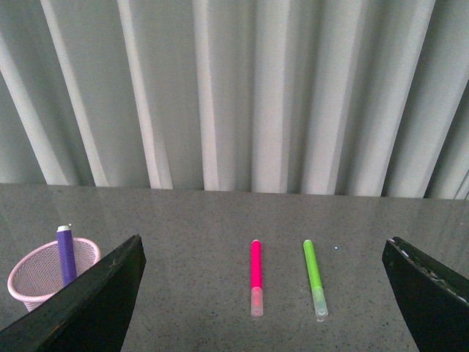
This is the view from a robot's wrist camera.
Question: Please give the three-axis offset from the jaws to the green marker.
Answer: right: 10.7 cm / down: 26.3 cm / forward: 23.0 cm

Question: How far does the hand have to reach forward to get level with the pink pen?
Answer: 24.9 cm

